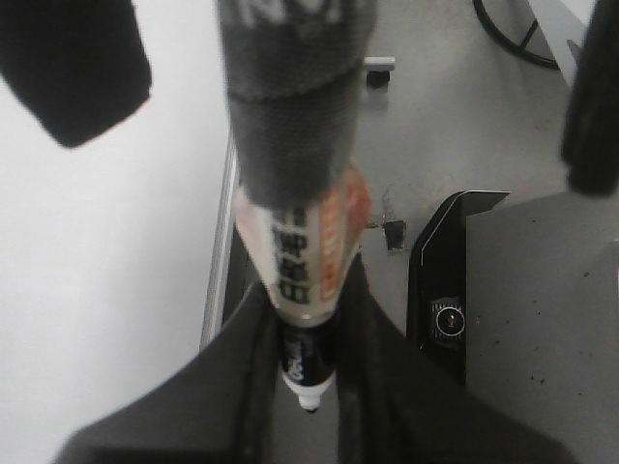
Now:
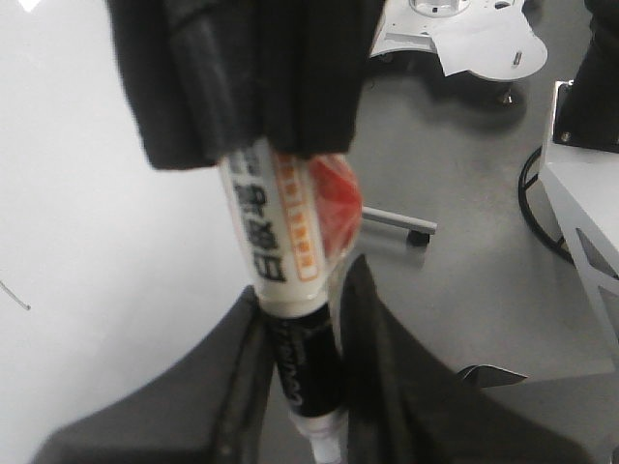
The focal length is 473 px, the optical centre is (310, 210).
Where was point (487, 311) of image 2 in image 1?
[460, 136]
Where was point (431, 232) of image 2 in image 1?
[390, 68]
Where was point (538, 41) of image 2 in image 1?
out of view
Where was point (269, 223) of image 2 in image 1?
moved
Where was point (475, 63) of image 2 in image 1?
out of view
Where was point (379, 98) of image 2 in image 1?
out of view
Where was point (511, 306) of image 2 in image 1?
[482, 125]
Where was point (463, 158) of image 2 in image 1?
out of view
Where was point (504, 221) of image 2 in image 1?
[463, 36]
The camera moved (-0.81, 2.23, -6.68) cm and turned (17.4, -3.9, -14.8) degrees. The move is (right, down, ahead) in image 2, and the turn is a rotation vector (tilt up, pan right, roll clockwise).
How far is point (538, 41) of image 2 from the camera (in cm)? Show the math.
In image 1: out of view, so can't triangulate
Depth ~ 146.2 cm
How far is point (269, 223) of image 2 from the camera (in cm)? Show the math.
In image 1: it moved, so can't triangulate
Depth ~ 7.5 cm
